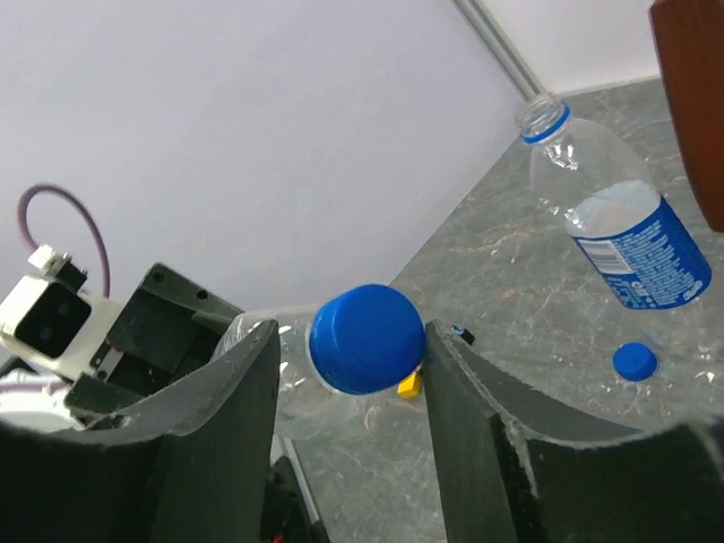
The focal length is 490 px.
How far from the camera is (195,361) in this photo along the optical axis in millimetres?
316

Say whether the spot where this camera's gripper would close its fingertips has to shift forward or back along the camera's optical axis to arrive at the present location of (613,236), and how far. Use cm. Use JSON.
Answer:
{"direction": "forward", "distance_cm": 15.6}

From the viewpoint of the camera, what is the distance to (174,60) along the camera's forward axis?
71.7 centimetres

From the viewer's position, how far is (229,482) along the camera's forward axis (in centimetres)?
8.7

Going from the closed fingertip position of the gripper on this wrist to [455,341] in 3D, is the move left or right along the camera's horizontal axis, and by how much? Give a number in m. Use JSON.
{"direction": "right", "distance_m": 0.027}

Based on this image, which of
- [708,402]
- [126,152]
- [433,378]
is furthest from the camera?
[126,152]

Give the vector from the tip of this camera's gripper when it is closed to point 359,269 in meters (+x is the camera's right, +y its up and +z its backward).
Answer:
(-0.002, 0.020, -0.733)

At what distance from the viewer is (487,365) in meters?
0.10

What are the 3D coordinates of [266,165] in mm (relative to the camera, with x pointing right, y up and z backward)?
(-155, 172, -792)

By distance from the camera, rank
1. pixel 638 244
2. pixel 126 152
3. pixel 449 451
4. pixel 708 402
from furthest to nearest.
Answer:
pixel 126 152
pixel 708 402
pixel 638 244
pixel 449 451

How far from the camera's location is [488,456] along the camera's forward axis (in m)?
0.08

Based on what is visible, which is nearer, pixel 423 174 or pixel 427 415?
pixel 427 415

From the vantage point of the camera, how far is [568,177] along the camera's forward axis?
0.29m

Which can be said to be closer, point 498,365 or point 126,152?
point 498,365

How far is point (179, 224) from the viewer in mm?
765

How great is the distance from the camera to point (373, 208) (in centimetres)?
86.8

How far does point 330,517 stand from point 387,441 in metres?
0.10

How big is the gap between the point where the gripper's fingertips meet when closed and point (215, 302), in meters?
0.20

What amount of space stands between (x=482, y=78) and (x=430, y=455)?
2.238 feet

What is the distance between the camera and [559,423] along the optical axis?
0.237ft

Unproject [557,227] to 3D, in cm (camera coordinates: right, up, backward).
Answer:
(23.6, 5.3, -59.4)

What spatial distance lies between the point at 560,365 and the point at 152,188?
61.9 cm

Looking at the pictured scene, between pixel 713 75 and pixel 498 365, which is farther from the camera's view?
pixel 498 365

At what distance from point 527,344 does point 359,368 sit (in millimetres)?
411

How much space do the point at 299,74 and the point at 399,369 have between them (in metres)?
0.74

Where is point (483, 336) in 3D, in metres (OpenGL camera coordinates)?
(0.138, -0.074, -0.556)

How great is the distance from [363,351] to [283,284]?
72.7 cm
